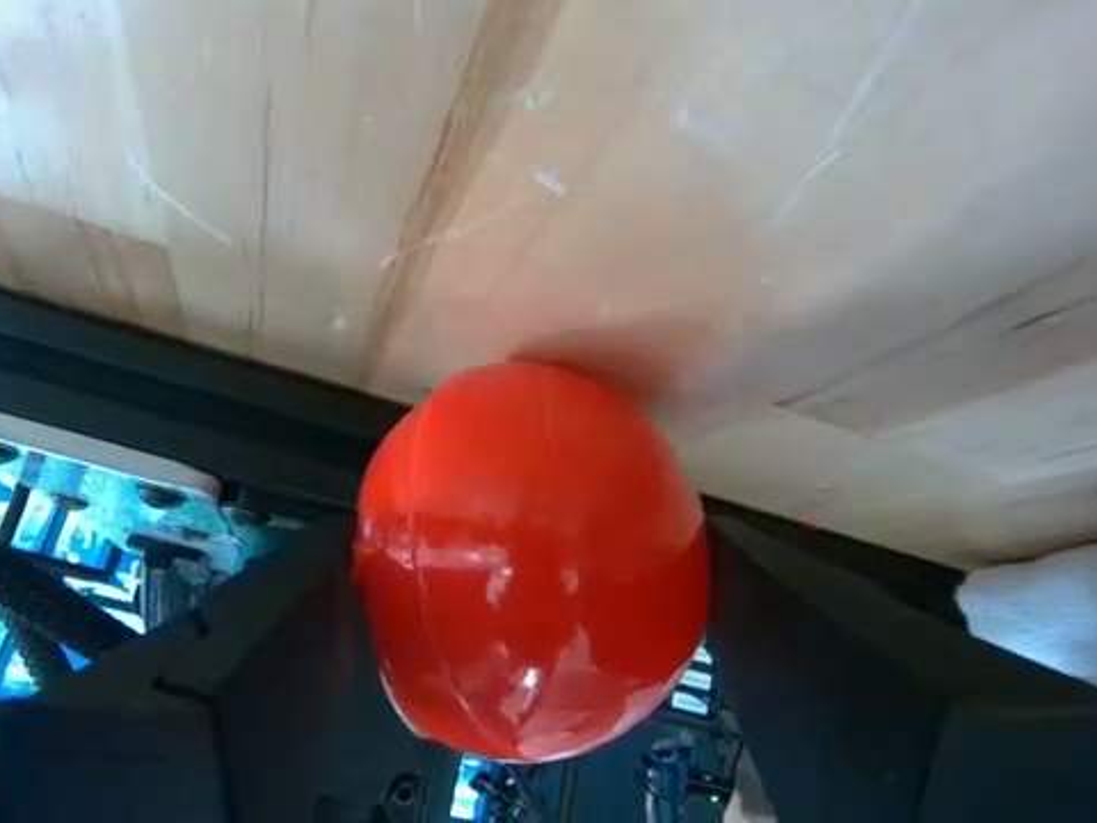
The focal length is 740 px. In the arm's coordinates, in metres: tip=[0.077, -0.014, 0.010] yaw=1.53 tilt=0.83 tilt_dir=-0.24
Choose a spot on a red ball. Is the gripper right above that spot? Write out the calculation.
Red ball: pixel (531, 561)
Going straight down, the gripper lands at: (554, 383)
Gap right in the image ≈ 0.000 m
Gap up in the image ≈ 0.023 m (measured in the arm's xy plane; from this camera angle, the point appears below the landing spot)
Image right, in the arm's axes = (cos(yaw), sin(yaw)) = (cos(1.53), sin(1.53)) = (0.041, 0.999)
Image up, in the arm's axes = (-sin(yaw), cos(yaw)) = (-0.999, 0.041)
Move = gap right × image right + gap up × image up = 0.000 × (0.041, 0.999) + 0.023 × (-0.999, 0.041) = (-0.023, 0.001) m
Goal = tip + move = (0.077, -0.014) + (-0.023, 0.001) = (0.054, -0.013) m
Distance to move = √((-0.023)² + 0.001²) = 0.023 m
Lined up (within 0.02 m)? 0.023 ≥ 0.02, so no
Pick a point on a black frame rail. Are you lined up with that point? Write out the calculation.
Black frame rail: pixel (46, 337)
Going straight down, the gripper lands at: (554, 383)
Gap right in the image ≈ -0.088 m
Gap up in the image ≈ -0.005 m (measured in the arm's xy plane; from this camera angle, the point appears above the landing spot)
Image right, in the arm's axes = (cos(yaw), sin(yaw)) = (cos(1.53), sin(1.53)) = (0.041, 0.999)
Image up, in the arm's axes = (-sin(yaw), cos(yaw)) = (-0.999, 0.041)
Move = gap right × image right + gap up × image up = -0.088 × (0.041, 0.999) + (-0.005) × (-0.999, 0.041) = (0.001, -0.088) m
Goal = tip + move = (0.077, -0.014) + (0.001, -0.088) = (0.078, -0.102) m
Distance to move = √(0.001² + (-0.088)²) = 0.088 m
Lined up (within 0.02 m)? 0.088 ≥ 0.02, so no
